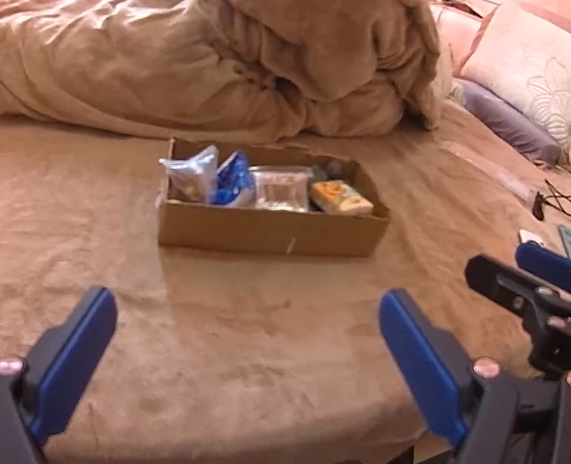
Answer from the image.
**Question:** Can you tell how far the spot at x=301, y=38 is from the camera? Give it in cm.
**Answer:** 47.4

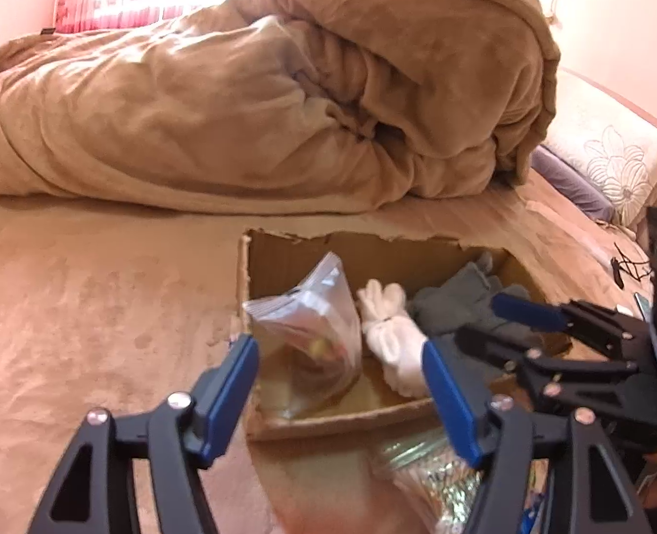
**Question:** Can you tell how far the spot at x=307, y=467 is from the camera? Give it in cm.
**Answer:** 15.5

